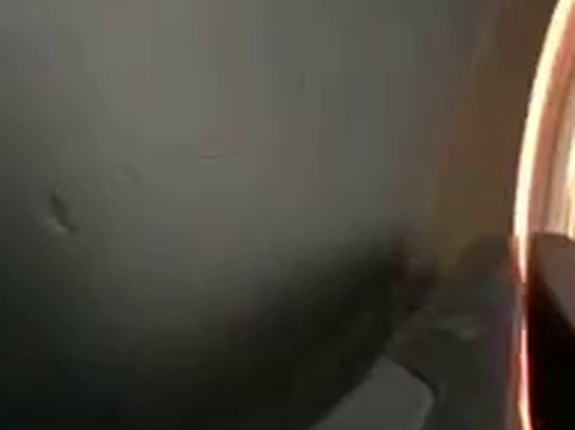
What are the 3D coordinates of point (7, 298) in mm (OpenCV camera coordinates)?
(-29, 9, 108)

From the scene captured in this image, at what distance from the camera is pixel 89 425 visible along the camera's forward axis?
110mm

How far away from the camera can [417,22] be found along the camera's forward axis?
0.404 ft

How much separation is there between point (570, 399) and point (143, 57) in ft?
0.199

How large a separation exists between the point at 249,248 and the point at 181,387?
0.68 inches

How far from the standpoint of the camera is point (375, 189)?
12.1 centimetres

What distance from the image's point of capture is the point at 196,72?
114 mm

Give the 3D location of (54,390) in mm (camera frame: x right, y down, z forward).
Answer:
(-24, 18, 109)

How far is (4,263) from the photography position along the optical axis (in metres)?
0.108

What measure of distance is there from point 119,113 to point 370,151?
3.1 centimetres

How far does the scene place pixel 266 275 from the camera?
0.117 meters

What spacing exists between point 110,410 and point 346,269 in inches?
1.23

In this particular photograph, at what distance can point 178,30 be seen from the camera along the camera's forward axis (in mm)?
114

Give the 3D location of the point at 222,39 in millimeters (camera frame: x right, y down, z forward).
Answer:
(-7, -21, 115)

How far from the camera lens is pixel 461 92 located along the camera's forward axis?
12.5cm

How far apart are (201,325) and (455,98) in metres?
0.043

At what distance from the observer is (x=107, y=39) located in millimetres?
111

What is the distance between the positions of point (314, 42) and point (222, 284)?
0.031 m
